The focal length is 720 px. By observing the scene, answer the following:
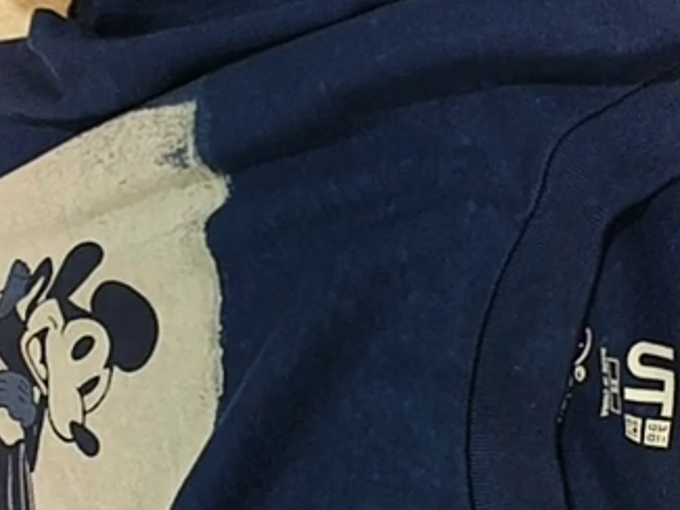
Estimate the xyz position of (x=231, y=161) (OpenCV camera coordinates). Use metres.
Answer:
(-0.030, -0.026, 0.196)

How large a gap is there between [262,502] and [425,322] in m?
0.066

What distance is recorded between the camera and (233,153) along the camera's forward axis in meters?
0.194

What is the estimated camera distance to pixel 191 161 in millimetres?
201

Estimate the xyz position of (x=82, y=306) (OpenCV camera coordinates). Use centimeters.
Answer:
(-8.5, 1.6, 22.6)

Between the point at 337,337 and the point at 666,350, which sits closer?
the point at 666,350

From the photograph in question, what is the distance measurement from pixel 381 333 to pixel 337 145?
50mm

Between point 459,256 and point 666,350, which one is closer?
point 666,350

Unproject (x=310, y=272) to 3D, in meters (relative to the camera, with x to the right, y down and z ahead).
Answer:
(-0.007, 0.005, 0.183)

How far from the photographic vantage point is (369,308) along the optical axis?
17.3 centimetres

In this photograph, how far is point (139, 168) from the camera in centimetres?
20.9

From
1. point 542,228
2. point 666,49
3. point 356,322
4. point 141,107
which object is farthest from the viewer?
point 141,107

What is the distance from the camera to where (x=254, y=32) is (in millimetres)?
182

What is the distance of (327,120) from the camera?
0.592ft

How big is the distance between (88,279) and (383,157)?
4.38 inches

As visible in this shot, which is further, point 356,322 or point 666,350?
point 356,322

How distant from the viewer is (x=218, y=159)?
0.645 ft

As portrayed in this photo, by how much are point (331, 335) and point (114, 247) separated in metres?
0.088

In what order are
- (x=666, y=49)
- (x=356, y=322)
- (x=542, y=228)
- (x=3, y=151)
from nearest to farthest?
(x=666, y=49), (x=542, y=228), (x=356, y=322), (x=3, y=151)

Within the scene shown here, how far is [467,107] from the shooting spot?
16.8 centimetres

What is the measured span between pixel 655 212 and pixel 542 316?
0.034 m

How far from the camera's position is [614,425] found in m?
0.139

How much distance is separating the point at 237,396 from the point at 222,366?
1.0 cm
